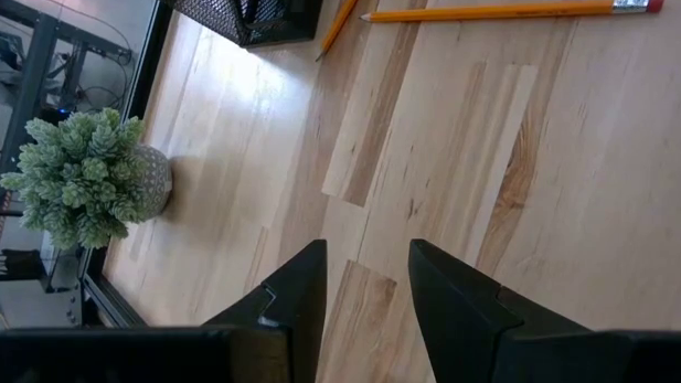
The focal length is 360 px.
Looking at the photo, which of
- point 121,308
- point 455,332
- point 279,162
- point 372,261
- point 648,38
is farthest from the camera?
point 121,308

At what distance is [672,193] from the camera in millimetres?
160

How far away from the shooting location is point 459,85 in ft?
0.755

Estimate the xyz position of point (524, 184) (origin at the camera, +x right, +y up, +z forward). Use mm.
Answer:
(103, 4, 198)

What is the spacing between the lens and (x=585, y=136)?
0.184m

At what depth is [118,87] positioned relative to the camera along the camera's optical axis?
2.970 metres

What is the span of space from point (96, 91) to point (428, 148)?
135.34 inches

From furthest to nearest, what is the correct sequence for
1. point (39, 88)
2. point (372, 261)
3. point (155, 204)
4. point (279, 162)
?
point (39, 88), point (155, 204), point (279, 162), point (372, 261)

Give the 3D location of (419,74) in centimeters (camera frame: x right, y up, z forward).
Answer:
(5.5, 8.1, 24.9)

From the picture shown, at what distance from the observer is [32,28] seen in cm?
256.7

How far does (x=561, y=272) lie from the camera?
7.10 inches

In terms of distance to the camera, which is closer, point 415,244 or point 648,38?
point 415,244

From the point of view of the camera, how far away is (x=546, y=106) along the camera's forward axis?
0.197m

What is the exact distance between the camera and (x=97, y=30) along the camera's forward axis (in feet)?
10.211

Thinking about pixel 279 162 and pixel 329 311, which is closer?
pixel 329 311

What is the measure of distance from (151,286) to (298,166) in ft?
0.864

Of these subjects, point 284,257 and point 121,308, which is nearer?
point 284,257

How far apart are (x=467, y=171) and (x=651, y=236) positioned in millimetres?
93

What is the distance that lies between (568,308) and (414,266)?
129 mm

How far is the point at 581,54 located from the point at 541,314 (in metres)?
0.185

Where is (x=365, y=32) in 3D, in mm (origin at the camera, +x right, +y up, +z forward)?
(20, 126, 284)

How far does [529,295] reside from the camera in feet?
0.616
